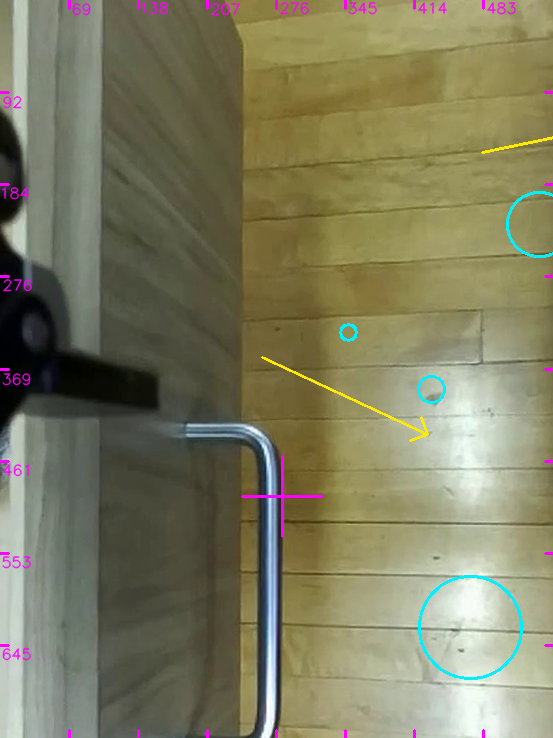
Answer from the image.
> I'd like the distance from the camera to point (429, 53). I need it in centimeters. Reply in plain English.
107.3 centimetres, roughly.
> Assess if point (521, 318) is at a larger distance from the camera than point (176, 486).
yes
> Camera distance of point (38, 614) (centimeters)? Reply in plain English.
Looks like 21.1 centimetres.
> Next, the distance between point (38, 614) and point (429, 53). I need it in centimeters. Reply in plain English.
Best guess: 97.9 centimetres.
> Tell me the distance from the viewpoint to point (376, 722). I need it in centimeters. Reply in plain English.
Roughly 97.4 centimetres.
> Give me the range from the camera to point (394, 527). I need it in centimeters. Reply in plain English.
100.3 centimetres from the camera.
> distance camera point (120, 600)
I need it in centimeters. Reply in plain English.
Approximately 22.2 centimetres.
